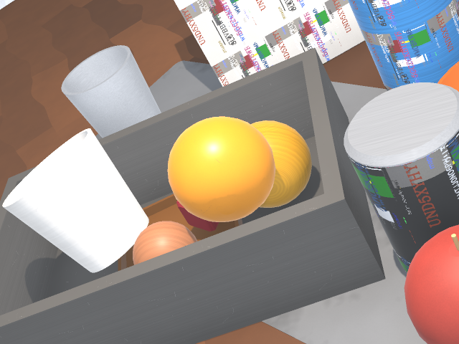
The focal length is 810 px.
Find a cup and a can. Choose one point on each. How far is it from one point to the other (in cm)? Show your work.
Cup: at (79, 203), depth: about 57.8 cm
Can: at (409, 162), depth: about 44.5 cm
Difference in the image plane: about 20.8 cm
Depth difference = 57.8 - 44.5 = 13.3 cm
Straight-line distance = sqrt(difference in the image plane^2 + depth difference^2) = sqrt(20.8^2 + 13.3^2) = 24.7 cm
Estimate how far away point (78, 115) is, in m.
0.957
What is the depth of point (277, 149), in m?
0.600
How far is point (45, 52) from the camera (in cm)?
117.4
